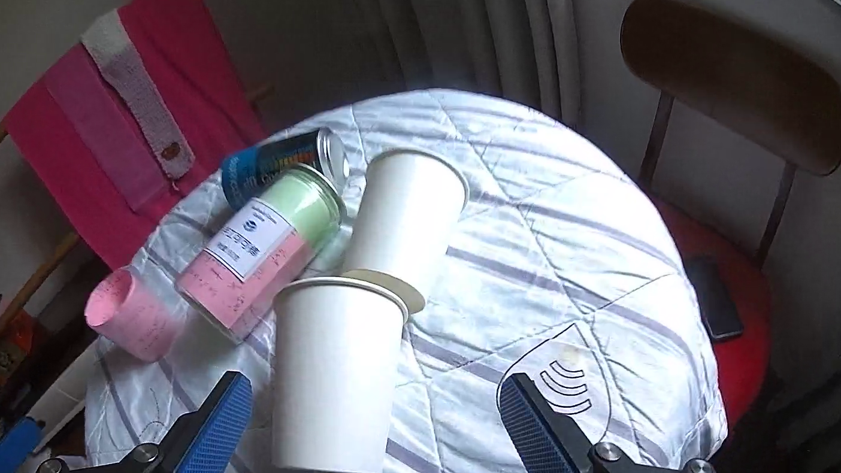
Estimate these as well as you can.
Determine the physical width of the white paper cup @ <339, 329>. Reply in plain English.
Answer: The width of the white paper cup @ <339, 329> is 5.8 cm.
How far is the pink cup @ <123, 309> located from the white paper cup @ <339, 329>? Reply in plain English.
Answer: In the real scene, the pink cup @ <123, 309> and the white paper cup @ <339, 329> are separated by 19.6 cm, point to point.
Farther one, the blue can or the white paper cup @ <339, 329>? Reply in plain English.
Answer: Of the pair the blue can and the white paper cup @ <339, 329>, the one farther out is the blue can.
